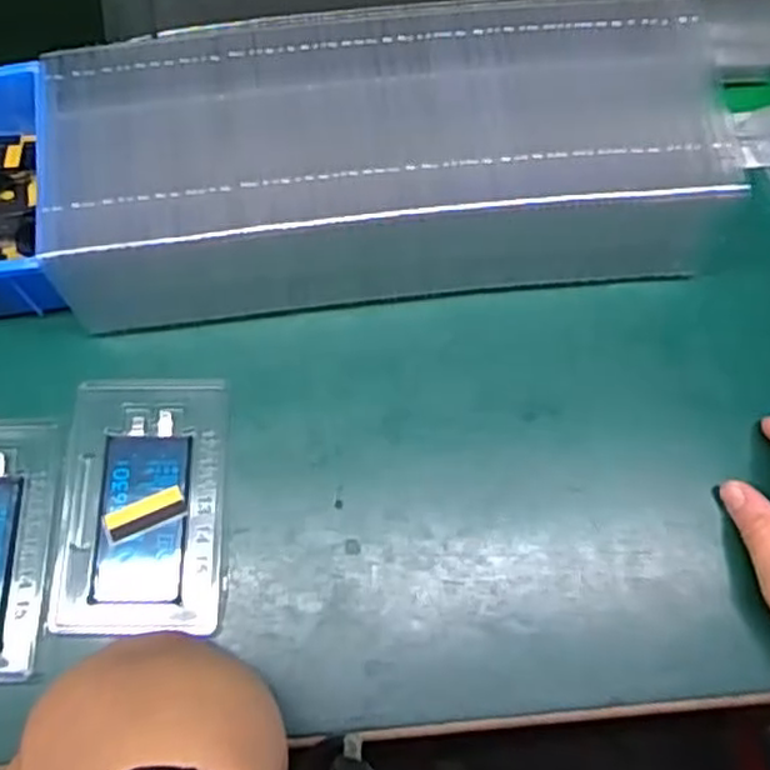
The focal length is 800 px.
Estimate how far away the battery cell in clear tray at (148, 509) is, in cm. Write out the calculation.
Endpoints: (137, 380), (137, 634)
Actual size ≈ 13.2 cm
Size in pixels = 634 - 380 = 254 px
Depth = focal length · actual size / size in pixels = 800 · 13.2 / 254 = 41.6 cm
